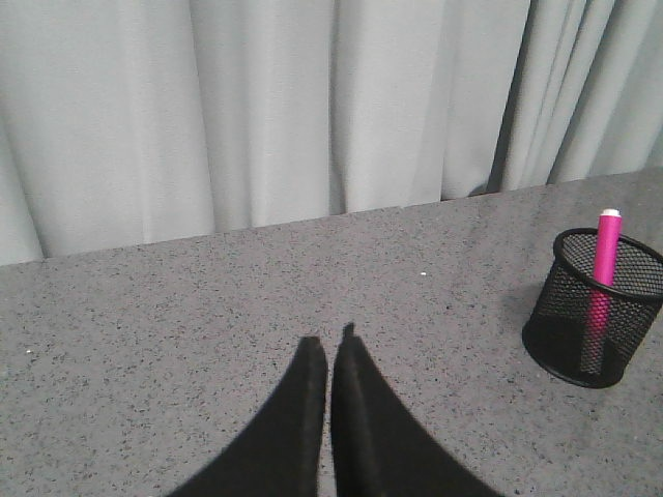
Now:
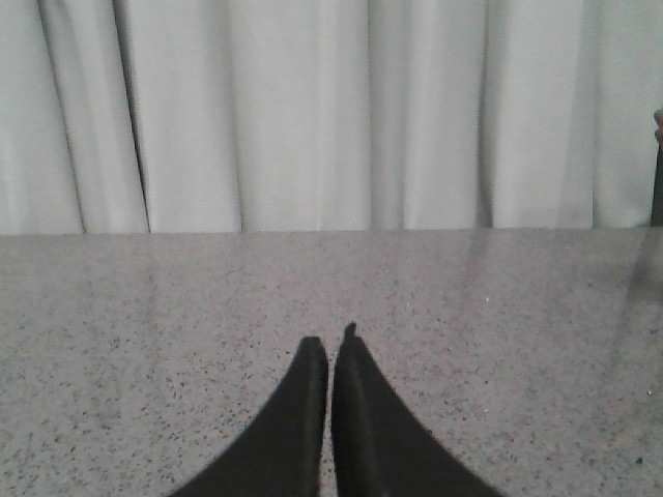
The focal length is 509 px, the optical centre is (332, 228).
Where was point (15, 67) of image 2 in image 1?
out of view
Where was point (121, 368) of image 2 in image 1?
out of view
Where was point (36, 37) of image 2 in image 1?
out of view
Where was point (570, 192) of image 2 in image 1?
[423, 170]
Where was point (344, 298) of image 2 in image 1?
[194, 386]
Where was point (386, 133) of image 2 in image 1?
[224, 118]
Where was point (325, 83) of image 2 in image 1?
[135, 70]
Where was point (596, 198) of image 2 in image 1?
[445, 166]
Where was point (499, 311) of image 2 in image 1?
hidden
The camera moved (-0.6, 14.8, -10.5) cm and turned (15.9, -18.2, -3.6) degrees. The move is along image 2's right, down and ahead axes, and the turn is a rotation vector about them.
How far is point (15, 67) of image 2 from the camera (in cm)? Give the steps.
Match in image 1: out of view, so can't triangulate
Depth by eye ≈ 53.6 cm
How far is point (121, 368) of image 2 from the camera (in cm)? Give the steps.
Match in image 1: out of view, so can't triangulate
Depth by eye ≈ 34.2 cm
